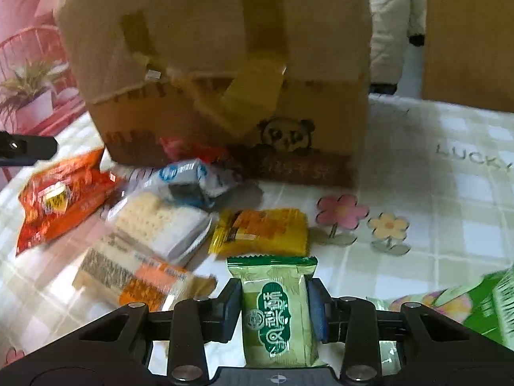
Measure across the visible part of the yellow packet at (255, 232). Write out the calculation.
Real span: about 7.1 cm
Endpoints: (214, 233), (307, 232)
Span in the image = sqrt((307 - 214)^2 + (233 - 232)^2) = 93 px
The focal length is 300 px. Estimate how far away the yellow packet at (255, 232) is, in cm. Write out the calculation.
Depth = focal length * real span / span in the image = 300 * 7.1 / 93 = 22.9 cm
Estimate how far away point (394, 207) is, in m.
0.23
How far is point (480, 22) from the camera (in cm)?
33.9
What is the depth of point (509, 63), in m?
0.34
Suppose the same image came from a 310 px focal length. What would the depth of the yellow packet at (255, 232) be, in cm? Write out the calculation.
Depth = focal length * real span / span in the image = 310 * 7.1 / 93 = 23.7 cm
